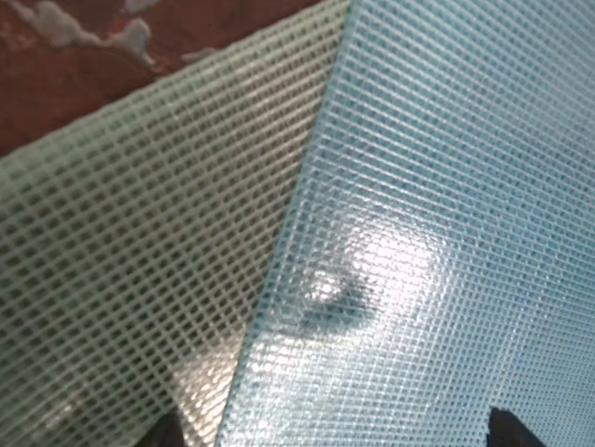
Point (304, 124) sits 0.100 meters from the camera.
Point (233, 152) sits 0.097 meters from the camera.
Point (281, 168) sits 0.101 meters from the camera.
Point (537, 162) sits 0.121 meters from the camera.
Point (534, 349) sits 0.144 meters from the camera.
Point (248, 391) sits 0.113 meters from the camera.
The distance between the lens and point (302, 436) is 0.122 meters.
